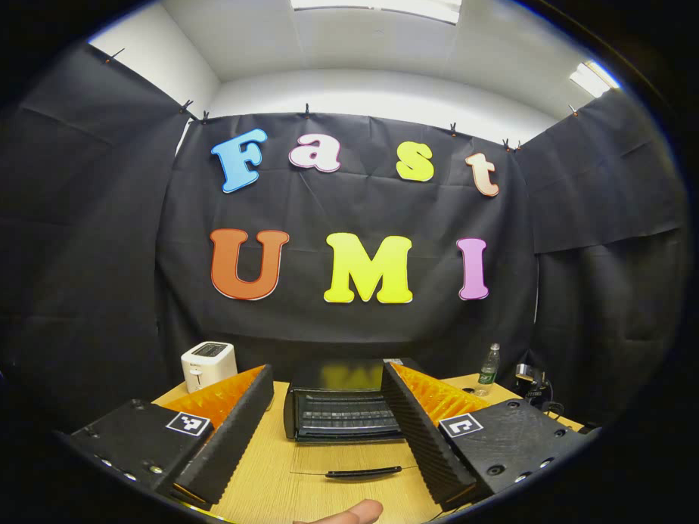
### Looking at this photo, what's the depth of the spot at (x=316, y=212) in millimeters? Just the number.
888

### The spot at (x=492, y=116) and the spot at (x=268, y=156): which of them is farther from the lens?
spot at (x=492, y=116)

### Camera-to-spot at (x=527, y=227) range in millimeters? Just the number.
890

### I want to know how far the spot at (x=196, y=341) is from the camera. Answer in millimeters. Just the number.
742

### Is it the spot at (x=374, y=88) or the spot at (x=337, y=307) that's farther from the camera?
spot at (x=374, y=88)

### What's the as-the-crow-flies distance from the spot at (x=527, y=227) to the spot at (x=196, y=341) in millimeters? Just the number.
1511

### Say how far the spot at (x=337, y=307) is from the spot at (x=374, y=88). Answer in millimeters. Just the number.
1434

